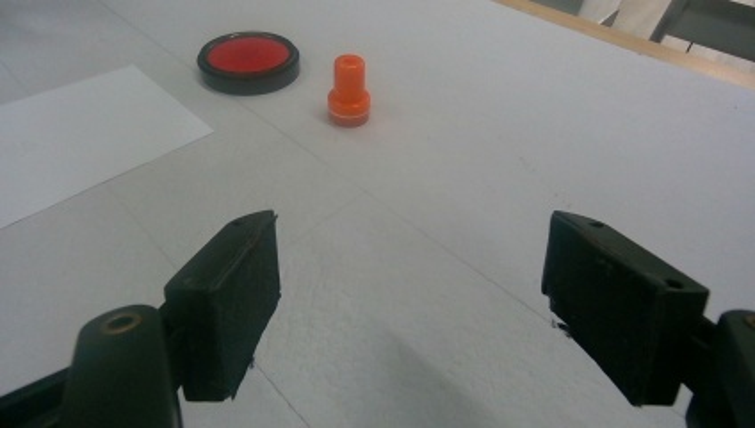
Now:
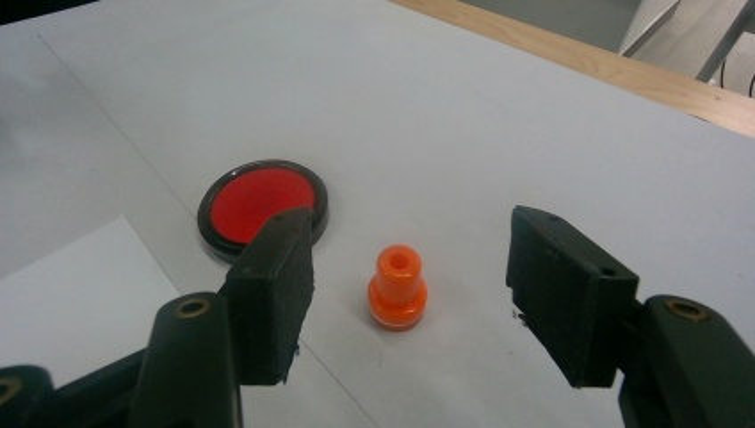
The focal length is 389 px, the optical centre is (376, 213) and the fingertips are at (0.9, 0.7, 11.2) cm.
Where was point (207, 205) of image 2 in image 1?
[206, 51]
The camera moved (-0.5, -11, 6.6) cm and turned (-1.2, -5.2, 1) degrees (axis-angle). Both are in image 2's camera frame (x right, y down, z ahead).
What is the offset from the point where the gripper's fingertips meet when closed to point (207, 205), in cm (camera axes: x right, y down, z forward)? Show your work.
Match in image 1: (206, 51)
Lens distortion: small
With the camera's turn undone = (206, 51) rotated by (1.2, 5.2, -1) degrees = (243, 50)
Shift in y = 50 - 205 = -155 px
Pixels from centre = 50 - 213 = -163 px
Depth = (focal length · move down - pixels from centre · move ahead) / shift = (389 · (-11) - (-163) · 6.6) / (-155) = (-4279 - (-1075.8)) / (-155) = -3203.2 / (-155) = 20.7 cm
Right of the camera = (x - centre x) · depth / focal length = (207 - 376) · 20.7 / 389 = -9.0 cm
Down from the camera = (y - centre y) · depth / focal length = (205 - 213) · 20.7 / 389 = -0.4 cm
From the fingertips = (right, down, depth) - fingertips = (-9.0, -0.4, 20.7) - (0.9, 0.7, 11.2) = (-9.9, -1.1, 9.5) cm
If I closed now, would that point be between the fingertips? no
